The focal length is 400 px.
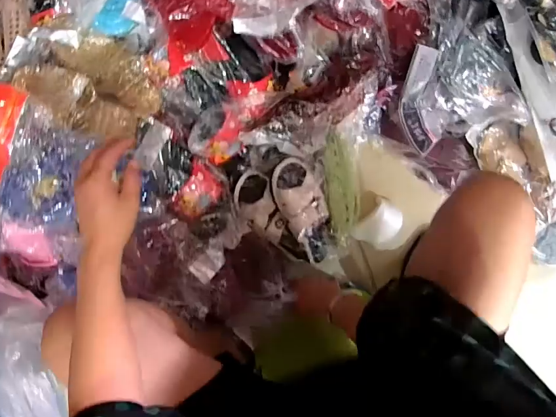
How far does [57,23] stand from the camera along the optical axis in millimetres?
496

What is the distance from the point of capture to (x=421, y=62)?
0.586 metres

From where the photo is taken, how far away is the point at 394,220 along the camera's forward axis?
81.6 centimetres

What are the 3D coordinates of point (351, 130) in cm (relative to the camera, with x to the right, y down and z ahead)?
(13.9, -14.4, 73.8)

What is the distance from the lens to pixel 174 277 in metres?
0.671

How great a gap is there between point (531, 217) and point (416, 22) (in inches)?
14.66

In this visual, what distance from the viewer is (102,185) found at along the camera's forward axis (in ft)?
1.277

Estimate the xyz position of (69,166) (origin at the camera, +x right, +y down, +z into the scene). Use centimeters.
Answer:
(-28.4, -5.9, 49.7)

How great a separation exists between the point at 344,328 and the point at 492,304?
0.648 ft

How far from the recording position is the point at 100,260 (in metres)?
0.382

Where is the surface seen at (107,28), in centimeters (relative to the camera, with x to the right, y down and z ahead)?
(-24.7, -27.6, 52.5)

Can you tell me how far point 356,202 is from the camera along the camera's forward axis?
2.521 feet

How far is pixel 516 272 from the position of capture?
0.419m

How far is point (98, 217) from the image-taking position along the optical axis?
0.384 meters
